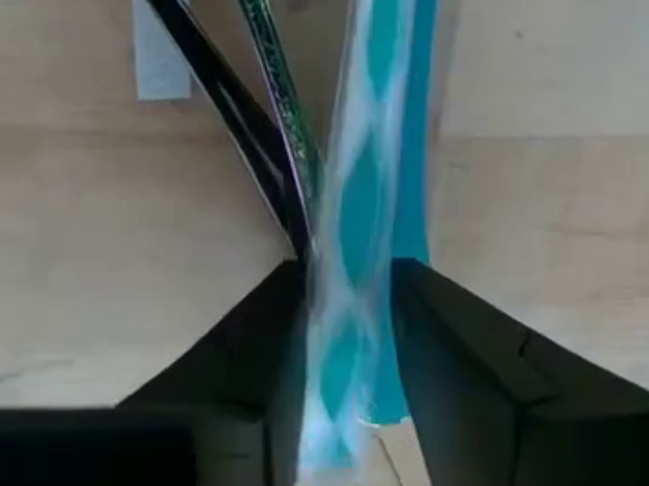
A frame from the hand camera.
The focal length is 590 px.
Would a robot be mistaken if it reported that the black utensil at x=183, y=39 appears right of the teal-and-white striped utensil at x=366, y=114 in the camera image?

yes

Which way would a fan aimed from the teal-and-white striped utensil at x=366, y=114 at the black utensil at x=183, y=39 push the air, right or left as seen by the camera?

left

